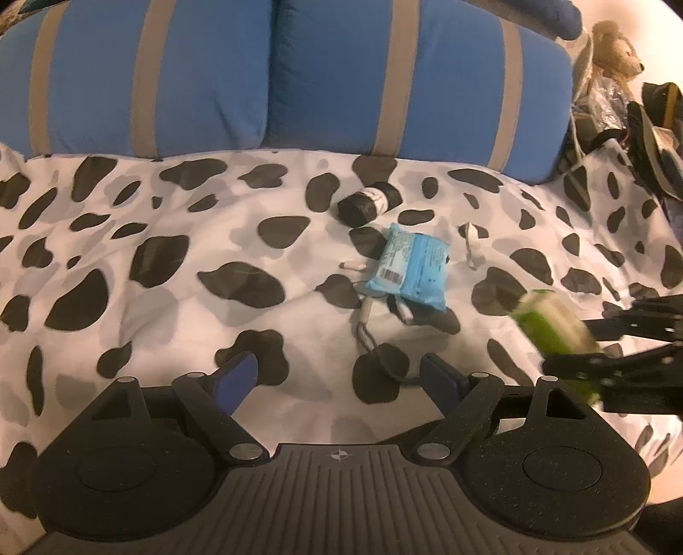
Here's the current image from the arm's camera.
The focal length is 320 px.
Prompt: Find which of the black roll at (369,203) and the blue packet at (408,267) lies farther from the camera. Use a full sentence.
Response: Of the black roll at (369,203) and the blue packet at (408,267), the one farther from the camera is the black roll.

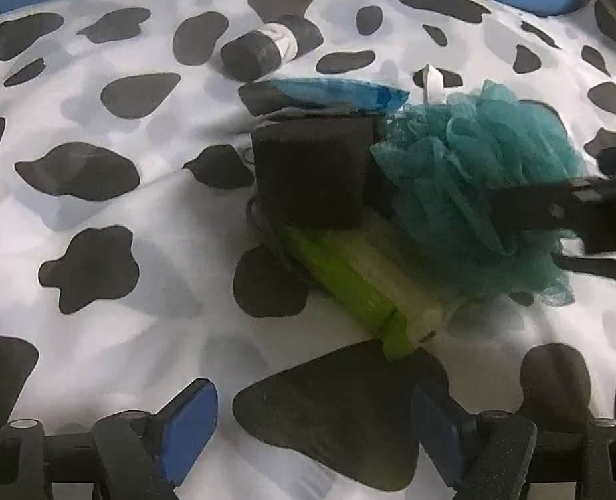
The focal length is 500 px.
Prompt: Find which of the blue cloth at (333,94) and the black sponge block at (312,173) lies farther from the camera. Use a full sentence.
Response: Of the blue cloth at (333,94) and the black sponge block at (312,173), the one farther from the camera is the blue cloth.

